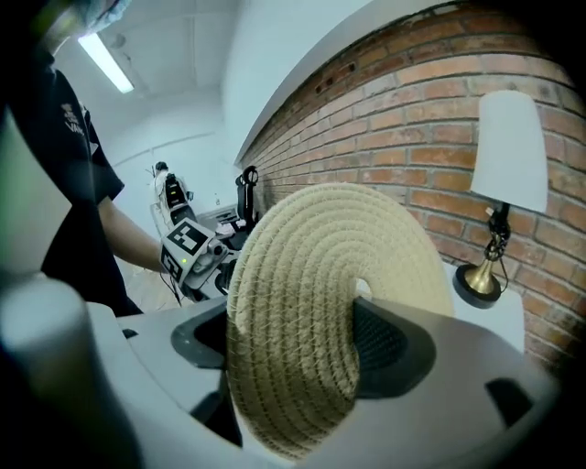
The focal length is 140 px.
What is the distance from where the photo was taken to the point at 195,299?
0.19 meters

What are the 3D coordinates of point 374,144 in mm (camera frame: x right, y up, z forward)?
(258, 289, 378)

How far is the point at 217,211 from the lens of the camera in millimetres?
2197

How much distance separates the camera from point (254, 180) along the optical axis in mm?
1337

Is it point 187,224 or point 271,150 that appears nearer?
point 187,224

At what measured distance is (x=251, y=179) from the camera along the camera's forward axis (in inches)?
50.63

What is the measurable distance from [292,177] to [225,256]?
800 mm

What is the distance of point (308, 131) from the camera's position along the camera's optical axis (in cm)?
62.2

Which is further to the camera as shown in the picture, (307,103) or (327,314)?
(307,103)

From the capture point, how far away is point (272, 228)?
81 mm

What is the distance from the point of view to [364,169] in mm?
447

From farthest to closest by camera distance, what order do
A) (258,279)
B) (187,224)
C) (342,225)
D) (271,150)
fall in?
(271,150)
(187,224)
(342,225)
(258,279)

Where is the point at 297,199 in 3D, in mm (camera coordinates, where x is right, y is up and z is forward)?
(1, 21, 89)

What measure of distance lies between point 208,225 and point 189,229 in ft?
7.33

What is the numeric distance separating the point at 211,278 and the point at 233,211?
2.31 metres

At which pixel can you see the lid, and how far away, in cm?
(320, 267), 8.5 cm

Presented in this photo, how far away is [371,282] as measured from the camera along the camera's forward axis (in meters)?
0.08
